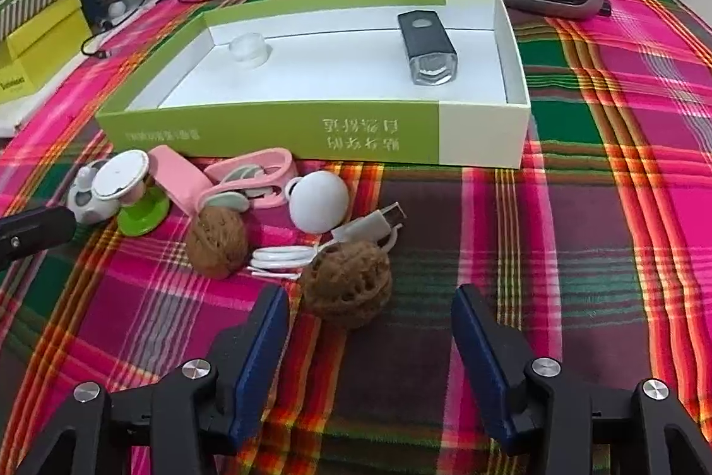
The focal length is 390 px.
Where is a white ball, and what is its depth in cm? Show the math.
Position in the image: (318, 197)
Edge pixels: (312, 173), (325, 232)
Span in pixels = sqrt((325 - 312)^2 + (232 - 173)^2) = 60 px
Physical span ≈ 2.3 cm
Depth = focal length * physical span / span in pixels = 390 * 2.3 / 60 = 14.9 cm
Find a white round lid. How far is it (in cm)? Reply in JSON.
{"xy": [115, 180], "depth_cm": 15.6}
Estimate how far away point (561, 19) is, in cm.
26.7
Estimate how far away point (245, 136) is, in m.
0.18
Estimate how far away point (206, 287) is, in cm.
14.9
